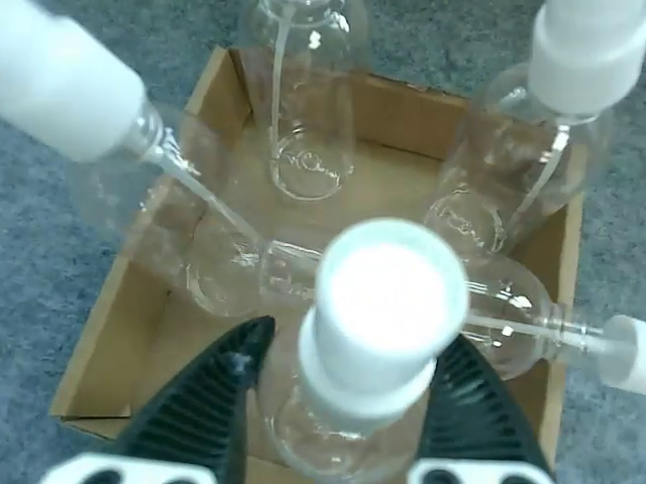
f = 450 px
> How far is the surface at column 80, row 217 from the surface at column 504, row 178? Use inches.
7.0in
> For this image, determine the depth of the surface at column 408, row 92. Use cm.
18.5cm
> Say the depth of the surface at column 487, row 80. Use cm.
23.7cm
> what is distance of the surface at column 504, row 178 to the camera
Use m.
0.132m
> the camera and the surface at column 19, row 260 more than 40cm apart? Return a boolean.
false
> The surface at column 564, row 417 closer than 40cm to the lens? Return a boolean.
true
